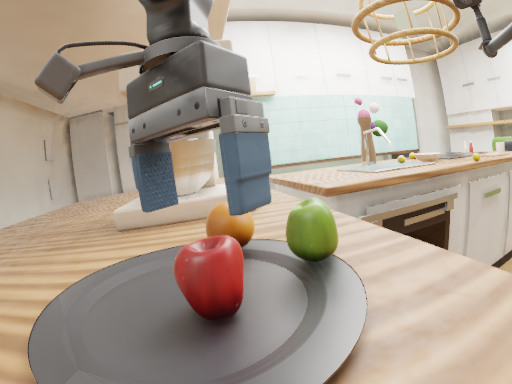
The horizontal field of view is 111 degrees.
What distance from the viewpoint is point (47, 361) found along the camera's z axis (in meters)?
0.118

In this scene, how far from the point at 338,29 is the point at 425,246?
3554 millimetres

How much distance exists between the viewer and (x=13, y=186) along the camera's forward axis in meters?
1.114

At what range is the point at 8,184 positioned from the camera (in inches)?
41.93

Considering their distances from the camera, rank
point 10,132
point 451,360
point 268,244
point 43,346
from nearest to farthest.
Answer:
point 451,360, point 43,346, point 268,244, point 10,132

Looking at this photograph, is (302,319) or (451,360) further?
(302,319)

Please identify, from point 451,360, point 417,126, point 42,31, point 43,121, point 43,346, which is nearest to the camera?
point 451,360

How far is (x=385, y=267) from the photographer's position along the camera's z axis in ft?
0.832

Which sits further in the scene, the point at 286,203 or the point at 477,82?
the point at 477,82

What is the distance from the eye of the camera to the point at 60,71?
116 millimetres

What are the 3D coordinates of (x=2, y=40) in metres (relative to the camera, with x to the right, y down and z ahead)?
(-0.956, -0.571, 0.536)

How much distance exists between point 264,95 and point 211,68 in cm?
278.7

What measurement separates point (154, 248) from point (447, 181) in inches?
56.63

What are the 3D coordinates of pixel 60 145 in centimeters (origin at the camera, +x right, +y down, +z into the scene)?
(-164.9, -39.2, 177.2)

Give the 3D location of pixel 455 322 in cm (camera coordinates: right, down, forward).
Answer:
(14.7, 9.6, 13.7)

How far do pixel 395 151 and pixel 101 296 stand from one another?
3.690 metres

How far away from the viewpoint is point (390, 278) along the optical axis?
0.749ft

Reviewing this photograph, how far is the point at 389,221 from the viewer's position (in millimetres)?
1061

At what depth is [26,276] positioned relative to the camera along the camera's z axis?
30.8 centimetres

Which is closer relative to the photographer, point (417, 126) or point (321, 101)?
point (321, 101)

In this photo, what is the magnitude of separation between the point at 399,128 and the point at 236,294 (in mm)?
3776

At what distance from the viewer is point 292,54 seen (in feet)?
9.272

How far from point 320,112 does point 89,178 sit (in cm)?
256.3
